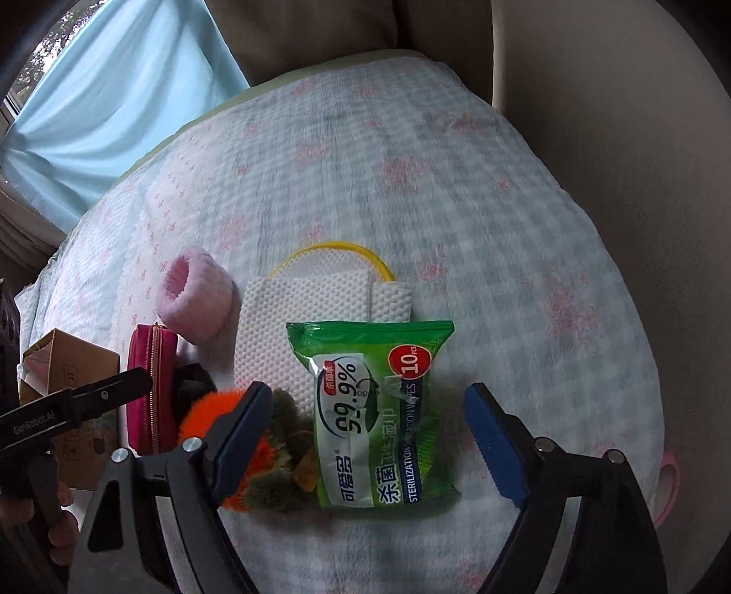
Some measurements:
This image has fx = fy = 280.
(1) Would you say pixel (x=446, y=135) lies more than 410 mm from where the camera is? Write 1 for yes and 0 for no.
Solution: 0
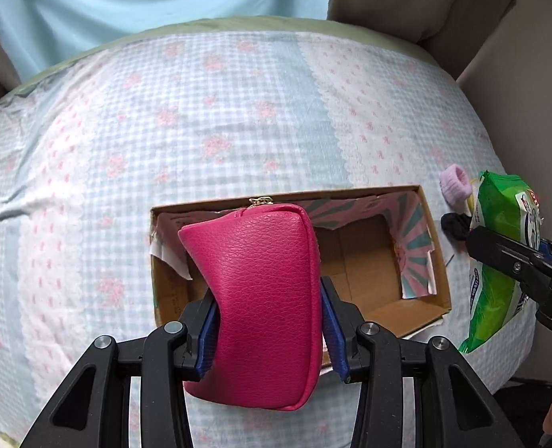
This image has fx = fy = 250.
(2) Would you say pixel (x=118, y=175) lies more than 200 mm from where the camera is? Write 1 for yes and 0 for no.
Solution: 1
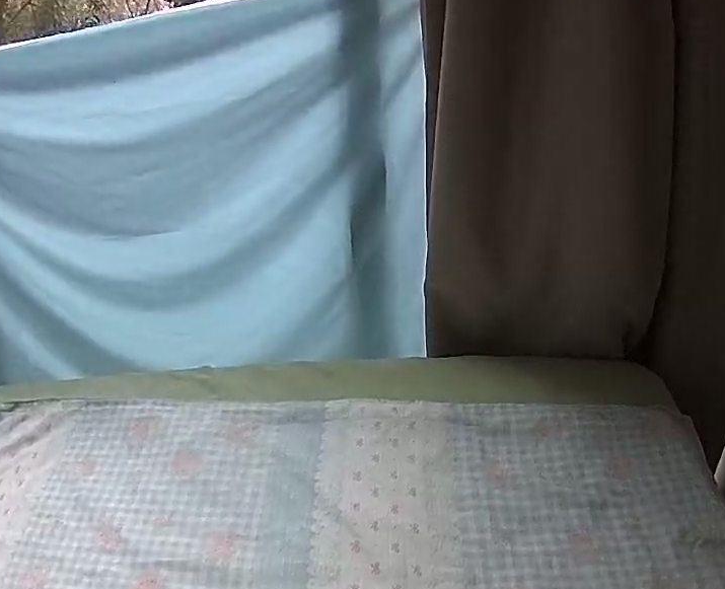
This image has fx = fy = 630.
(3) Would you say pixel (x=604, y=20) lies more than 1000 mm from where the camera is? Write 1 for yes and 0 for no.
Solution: 0
